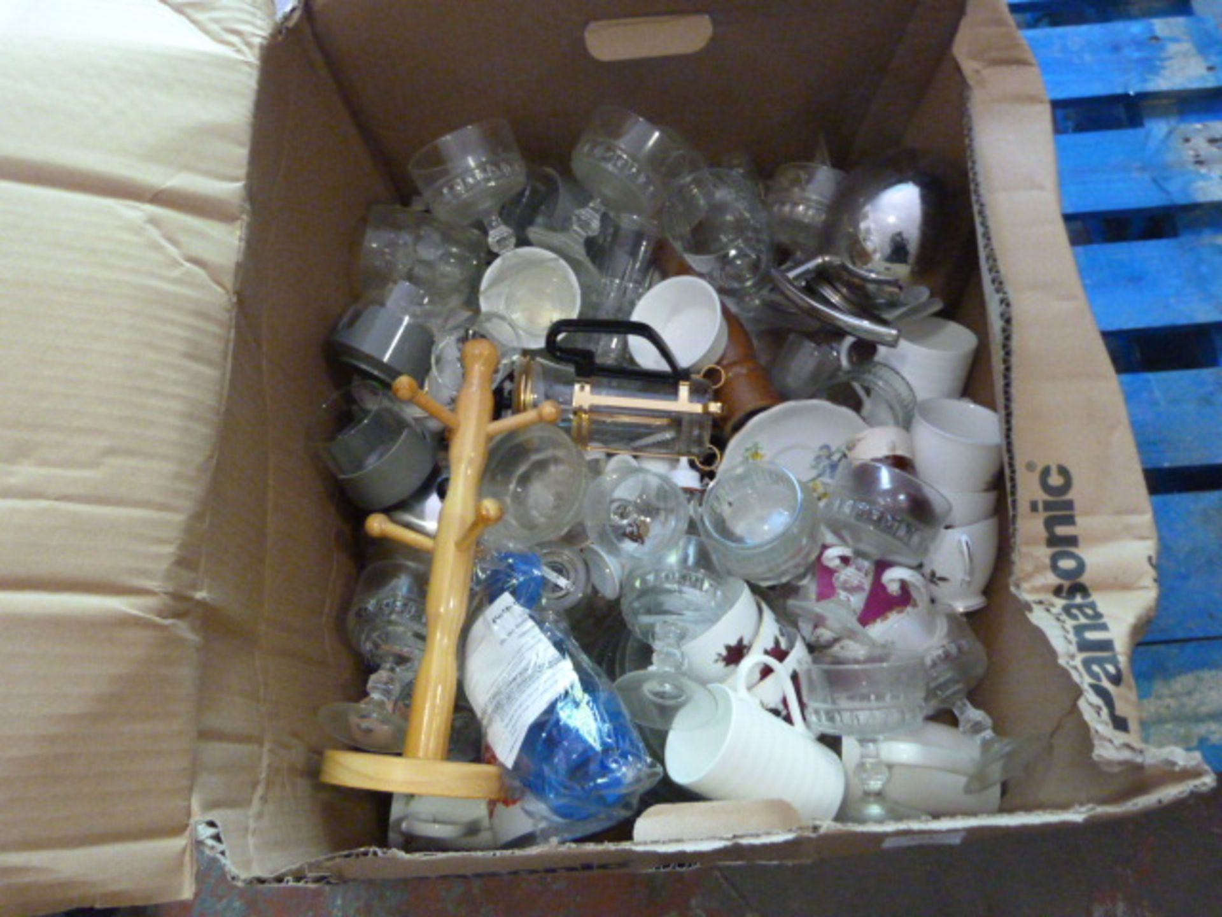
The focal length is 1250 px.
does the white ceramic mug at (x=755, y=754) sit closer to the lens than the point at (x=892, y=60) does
yes

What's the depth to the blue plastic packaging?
Maybe 754 millimetres.

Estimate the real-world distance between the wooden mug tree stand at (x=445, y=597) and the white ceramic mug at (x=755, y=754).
~217 millimetres

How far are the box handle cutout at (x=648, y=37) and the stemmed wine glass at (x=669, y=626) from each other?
Best guess: 432 millimetres.

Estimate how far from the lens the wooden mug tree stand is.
About 797 millimetres from the camera.

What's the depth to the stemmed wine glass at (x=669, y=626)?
The camera is 838 millimetres from the stemmed wine glass at (x=669, y=626).

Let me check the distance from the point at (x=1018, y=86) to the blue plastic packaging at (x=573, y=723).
Estimated: 494 millimetres.

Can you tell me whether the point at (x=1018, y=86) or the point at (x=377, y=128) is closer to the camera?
That's the point at (x=1018, y=86).

